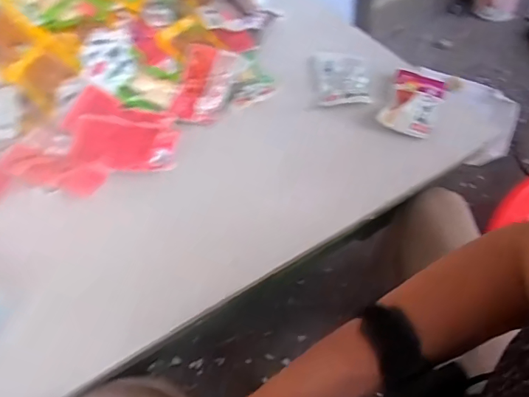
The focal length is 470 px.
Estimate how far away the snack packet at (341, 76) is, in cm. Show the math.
Opposite edges: (313, 79), (371, 79)
True size ≈ 9.1 cm
Size in the image = 371 - 313 = 58 px
Distance from the camera = focal length × true size / size in the image = 470 × 9.1 / 58 = 73.7 cm
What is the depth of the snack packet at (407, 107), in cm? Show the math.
Opposite edges: (424, 74), (399, 133)
True size ≈ 9.5 cm
Size in the image = √((424 - 399)² + (133 - 74)²) = 64 px
Distance from the camera = focal length × true size / size in the image = 470 × 9.5 / 64 = 69.8 cm
